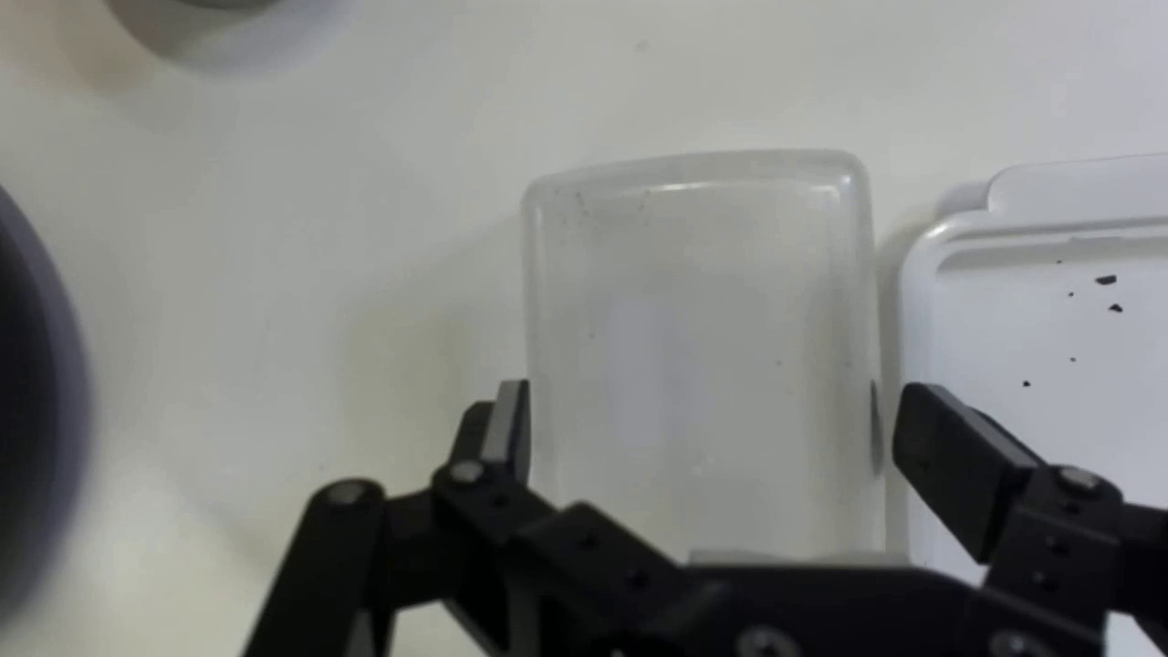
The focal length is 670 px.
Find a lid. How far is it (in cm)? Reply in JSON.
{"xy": [693, 338], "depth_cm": 20.8}
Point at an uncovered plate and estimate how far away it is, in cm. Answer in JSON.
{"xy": [995, 301], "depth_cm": 19.2}
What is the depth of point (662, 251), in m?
0.207
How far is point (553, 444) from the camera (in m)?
0.218
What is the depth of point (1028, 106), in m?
0.195
